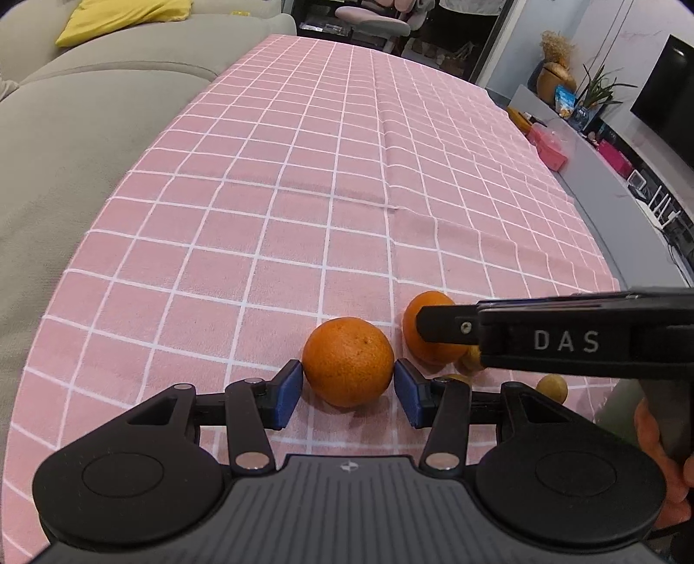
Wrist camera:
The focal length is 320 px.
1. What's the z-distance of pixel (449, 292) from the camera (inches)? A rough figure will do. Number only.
9
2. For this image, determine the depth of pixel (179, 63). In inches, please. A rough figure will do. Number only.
17
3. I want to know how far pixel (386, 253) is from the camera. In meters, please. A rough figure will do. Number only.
0.25
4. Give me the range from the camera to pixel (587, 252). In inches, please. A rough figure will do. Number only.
14
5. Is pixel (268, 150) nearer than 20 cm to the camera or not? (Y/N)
N
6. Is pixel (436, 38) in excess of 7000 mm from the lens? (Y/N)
N
